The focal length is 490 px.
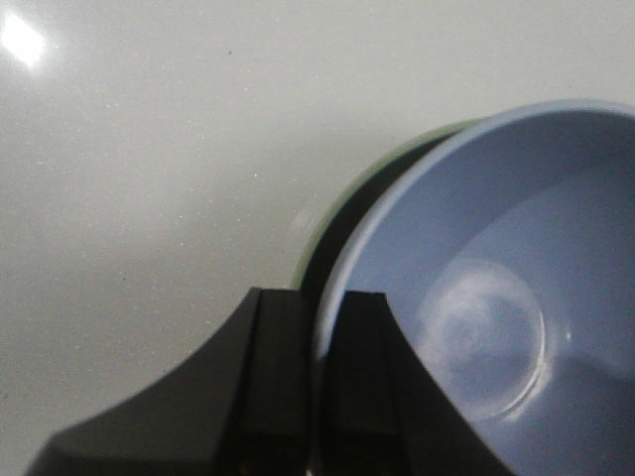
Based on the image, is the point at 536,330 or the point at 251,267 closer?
the point at 536,330

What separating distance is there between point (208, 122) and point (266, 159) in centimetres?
2.7

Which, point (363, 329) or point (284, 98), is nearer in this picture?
point (363, 329)

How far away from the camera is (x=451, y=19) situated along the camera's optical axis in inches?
7.97

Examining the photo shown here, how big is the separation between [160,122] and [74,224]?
0.05 metres

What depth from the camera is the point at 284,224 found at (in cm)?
19.4

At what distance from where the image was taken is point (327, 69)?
197mm

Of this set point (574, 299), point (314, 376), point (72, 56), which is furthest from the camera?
point (72, 56)

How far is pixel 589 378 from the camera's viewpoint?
16.5 centimetres

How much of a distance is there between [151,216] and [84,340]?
5.3 cm

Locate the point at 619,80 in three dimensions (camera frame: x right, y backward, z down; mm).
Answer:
(129, -209, -58)

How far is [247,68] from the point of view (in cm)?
19.4

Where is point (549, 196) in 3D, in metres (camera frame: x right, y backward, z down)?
(0.073, -0.154, -0.006)

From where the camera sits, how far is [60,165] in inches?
7.34

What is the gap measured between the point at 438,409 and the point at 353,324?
0.03m

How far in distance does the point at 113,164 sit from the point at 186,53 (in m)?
0.05

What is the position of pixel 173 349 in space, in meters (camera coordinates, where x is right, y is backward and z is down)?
(-0.056, -0.189, 0.052)

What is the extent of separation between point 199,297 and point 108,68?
0.311 ft

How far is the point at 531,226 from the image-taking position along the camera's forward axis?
0.525ft

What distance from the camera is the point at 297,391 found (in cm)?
8.1

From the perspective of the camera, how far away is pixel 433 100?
7.91 inches

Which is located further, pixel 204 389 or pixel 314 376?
pixel 314 376

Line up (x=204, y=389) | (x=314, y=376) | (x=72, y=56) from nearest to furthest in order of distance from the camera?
(x=204, y=389) → (x=314, y=376) → (x=72, y=56)
